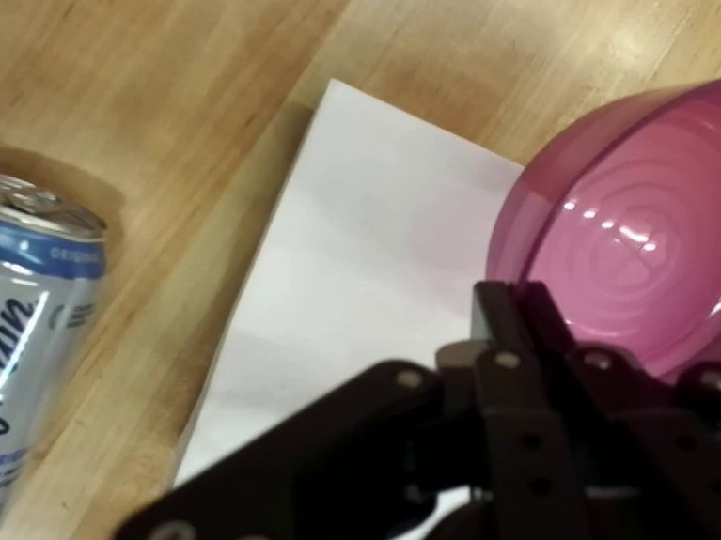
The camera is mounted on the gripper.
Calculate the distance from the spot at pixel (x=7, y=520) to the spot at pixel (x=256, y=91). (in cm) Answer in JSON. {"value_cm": 20.0}
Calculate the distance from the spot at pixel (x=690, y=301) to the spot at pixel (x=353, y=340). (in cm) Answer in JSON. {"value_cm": 12.0}
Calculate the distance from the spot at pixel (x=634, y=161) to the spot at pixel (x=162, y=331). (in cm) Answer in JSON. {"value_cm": 19.1}
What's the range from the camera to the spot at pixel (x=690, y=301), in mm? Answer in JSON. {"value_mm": 218}
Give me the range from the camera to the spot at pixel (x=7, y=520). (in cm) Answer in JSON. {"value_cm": 28.7}
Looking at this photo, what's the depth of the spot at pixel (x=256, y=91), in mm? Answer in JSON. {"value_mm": 272}
